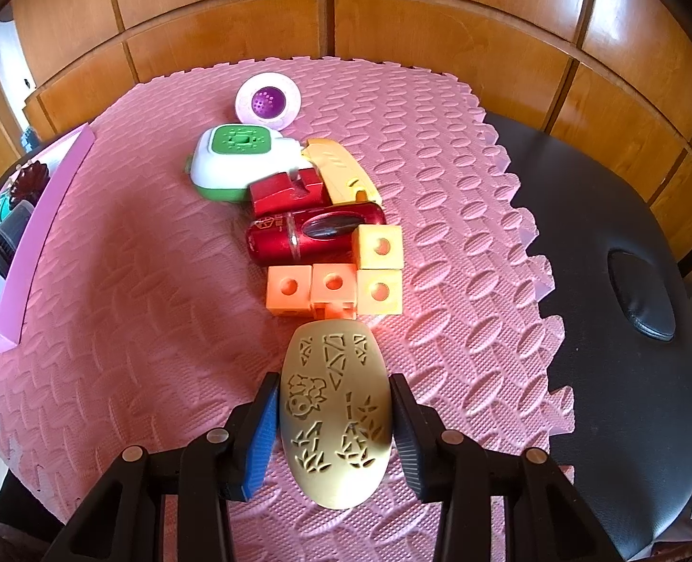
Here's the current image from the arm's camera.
what is distance of the green-and-white case at (x=236, y=159) to the camera
=> 14.1 cm
Range to the red block at (x=287, y=191)?
=> 14.5 cm
Which lies at the greater depth: point (x=245, y=489) or the red cylinder at (x=312, y=234)?
=> The red cylinder at (x=312, y=234)
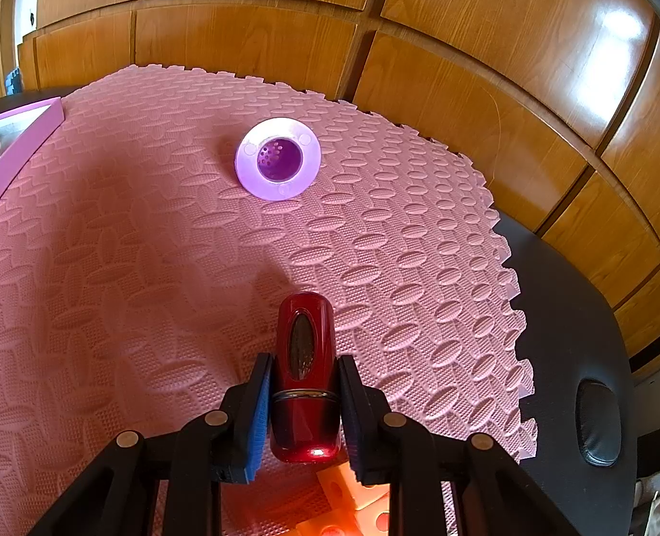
what is distance of the red bottle at (x=306, y=367) to the camera
=> 10.3 cm
Range to point (x=296, y=228)?
=> 18.4 cm
Which lies at the greater depth: point (x=351, y=236) or point (x=87, y=472)?
=> Point (x=351, y=236)
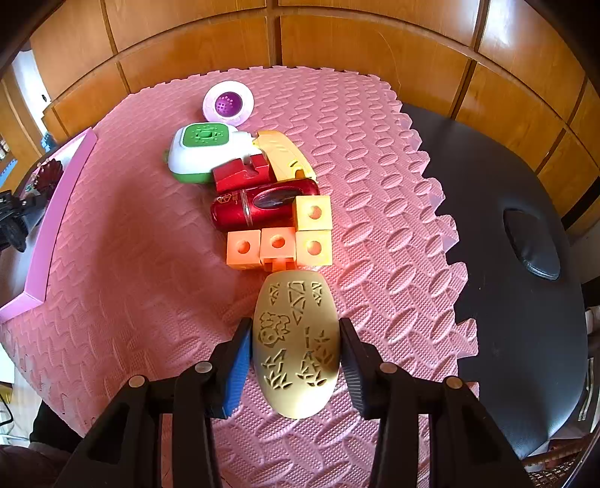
what is distance of the pink foam mat at (x=131, y=263) to the camera
=> 14.6 cm
Range to point (x=386, y=368)?
=> 7.4 cm
Which lies at the greater depth: the red block at (x=244, y=175) or the purple-white disc at (x=229, y=103)?
=> The purple-white disc
